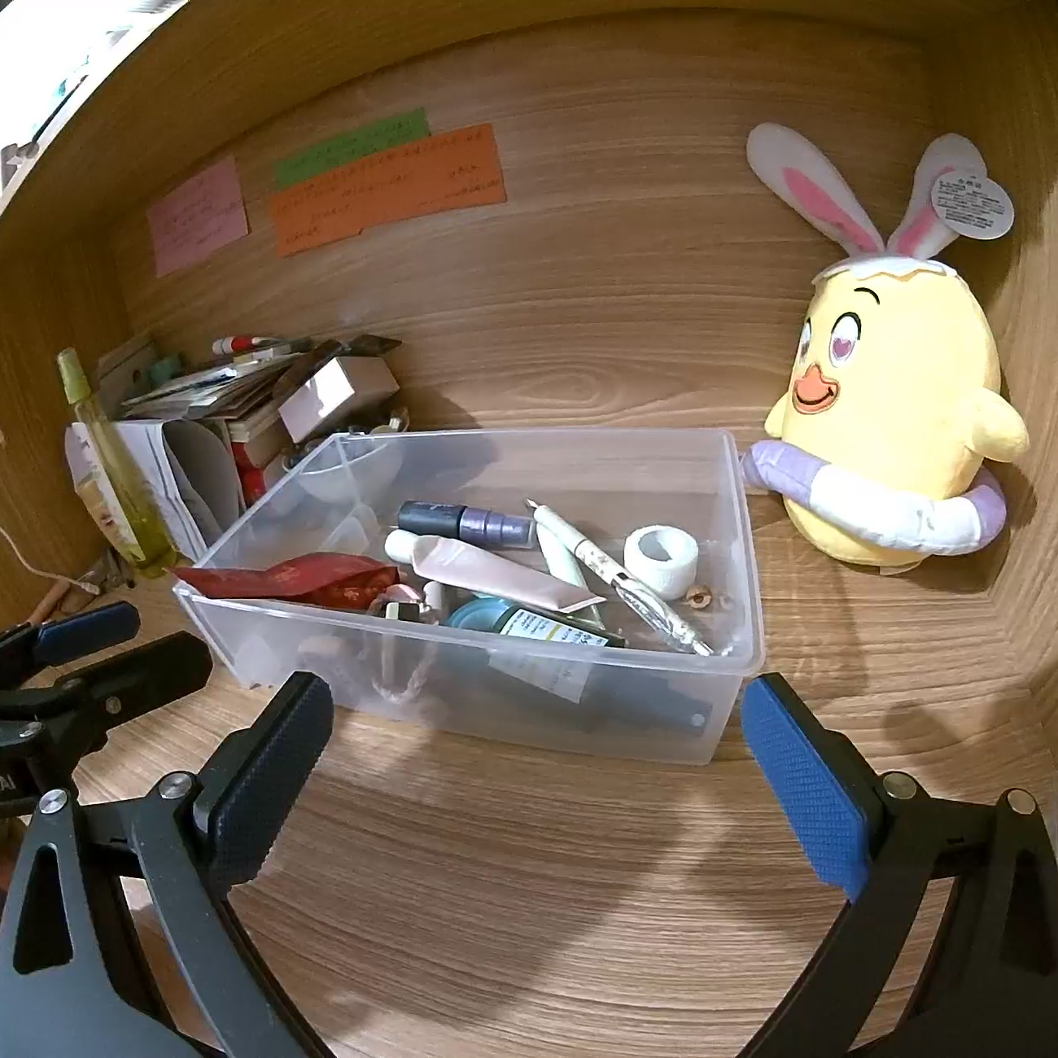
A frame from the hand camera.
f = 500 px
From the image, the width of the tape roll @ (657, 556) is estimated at 42 mm.
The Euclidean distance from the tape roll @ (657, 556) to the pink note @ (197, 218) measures 513 mm.
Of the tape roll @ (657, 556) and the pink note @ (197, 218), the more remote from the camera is the pink note.
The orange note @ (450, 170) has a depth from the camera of 288 mm.
